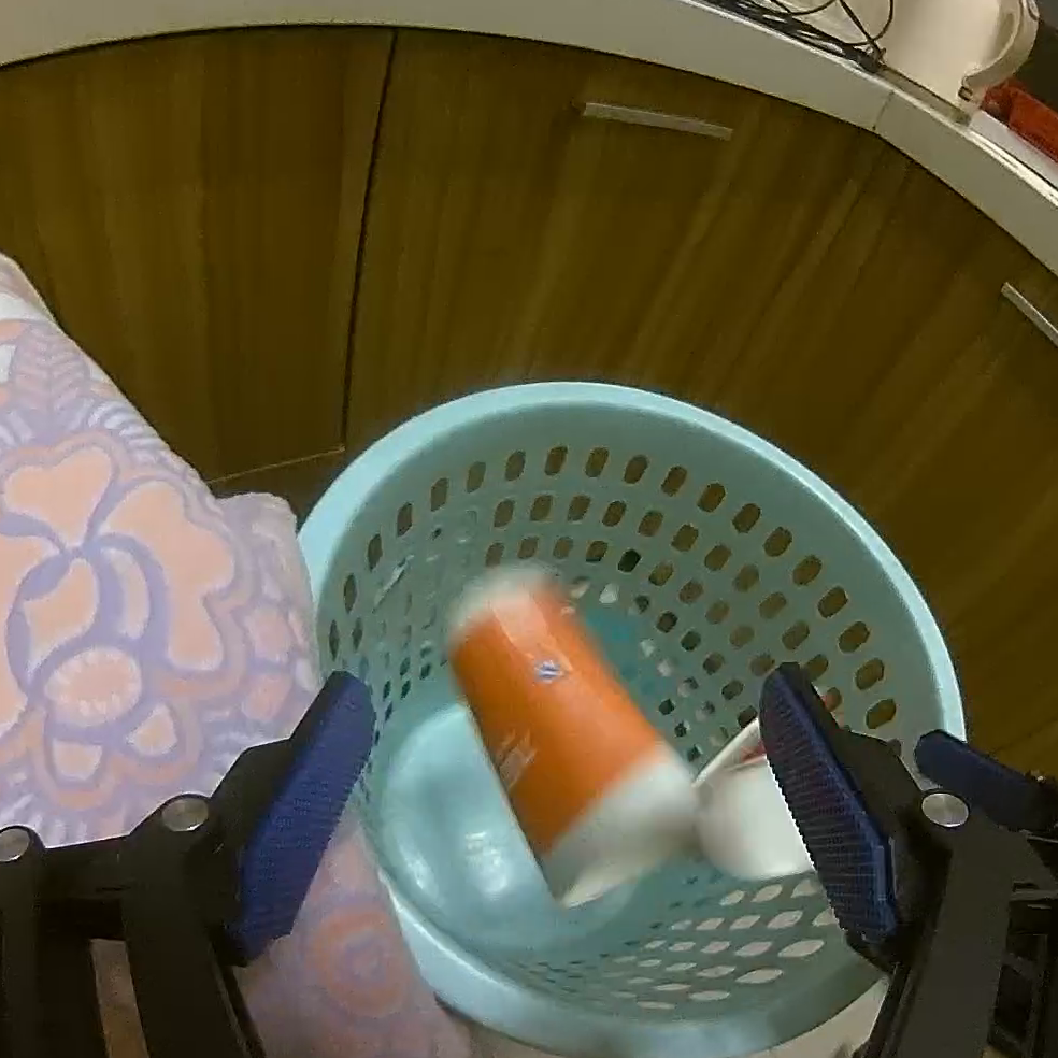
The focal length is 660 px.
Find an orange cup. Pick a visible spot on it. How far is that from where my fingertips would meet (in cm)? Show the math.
Where the fingertips would meet: pixel (567, 683), depth ≈ 13.1 cm
Orange cup: pixel (601, 797), depth ≈ 15.4 cm
Ahead = object depth − fingertip depth = 15.4 − 13.1 = 2.3 cm
Right of the fingertips ≈ 0.9 cm
Down from the fingertips ≈ 3.7 cm
Total distance = √(ahead² + right² + down²) = √(2.3² + 0.9² + 3.7²) = 4.4 cm
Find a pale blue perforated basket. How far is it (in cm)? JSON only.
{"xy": [709, 559], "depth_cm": 34.6}
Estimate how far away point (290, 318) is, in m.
0.40
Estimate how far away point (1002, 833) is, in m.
0.07
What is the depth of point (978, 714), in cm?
55.1
